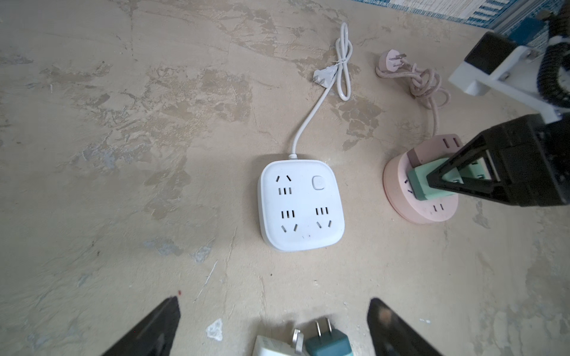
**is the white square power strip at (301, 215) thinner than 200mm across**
Yes.

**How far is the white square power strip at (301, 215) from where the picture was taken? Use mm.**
Roughly 225mm.

